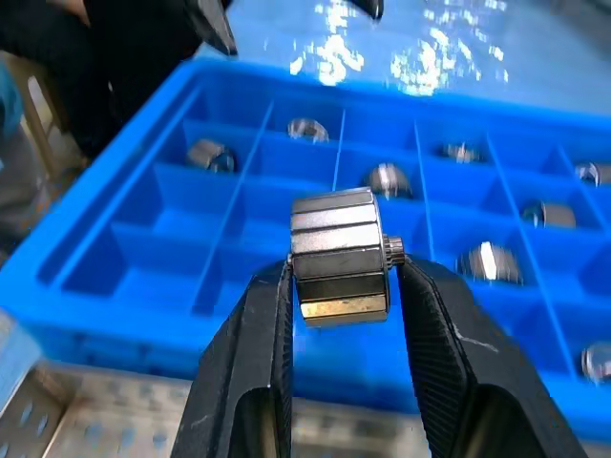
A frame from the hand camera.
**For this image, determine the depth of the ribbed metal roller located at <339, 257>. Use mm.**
93 mm

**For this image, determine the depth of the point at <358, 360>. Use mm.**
134 mm

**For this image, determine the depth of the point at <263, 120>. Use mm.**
297 mm

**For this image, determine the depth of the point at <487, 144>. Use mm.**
278 mm

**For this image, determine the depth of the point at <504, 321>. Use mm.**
200 mm

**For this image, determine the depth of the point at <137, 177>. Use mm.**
210 mm

